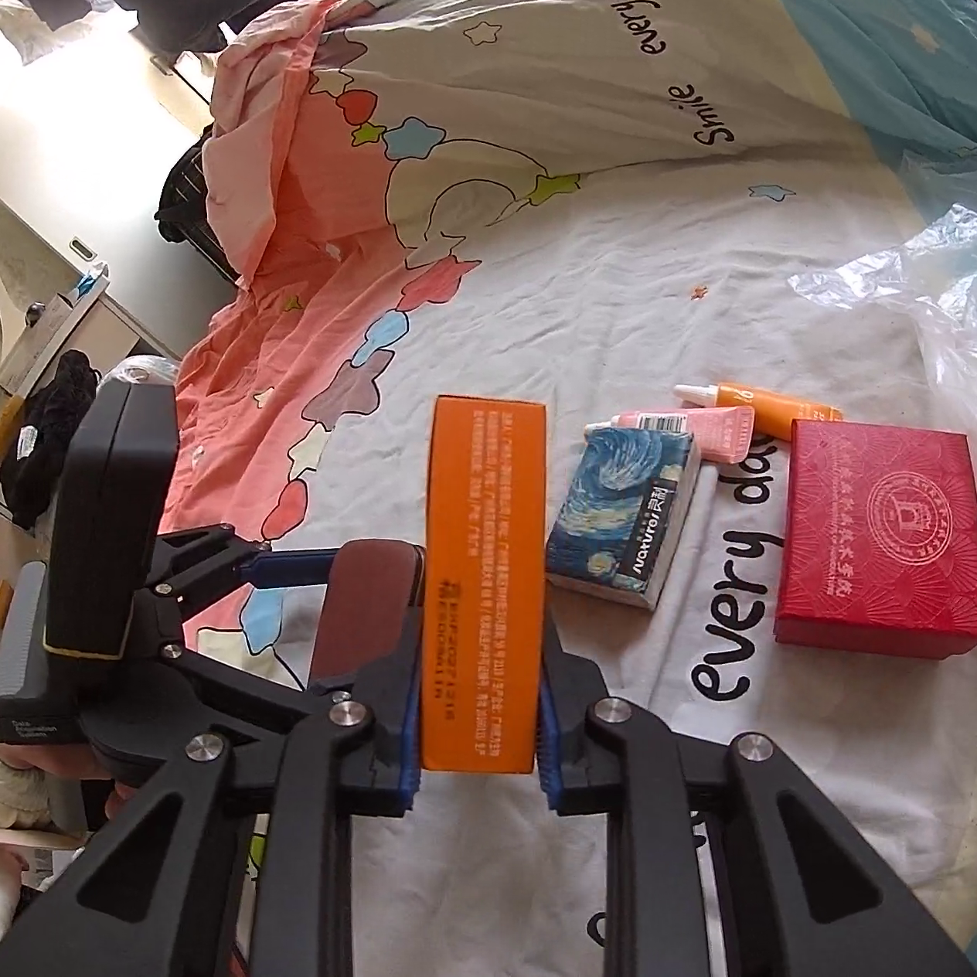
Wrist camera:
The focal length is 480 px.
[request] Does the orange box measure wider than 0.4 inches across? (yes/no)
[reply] Yes
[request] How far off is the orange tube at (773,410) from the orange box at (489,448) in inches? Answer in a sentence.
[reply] The orange tube at (773,410) lies at a distance from the orange box at (489,448) of about 5 inches.
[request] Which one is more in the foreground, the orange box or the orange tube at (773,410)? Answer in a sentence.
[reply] Between the orange tube at (773,410) and the orange box, the nearer to the camera turns out to be the orange box.
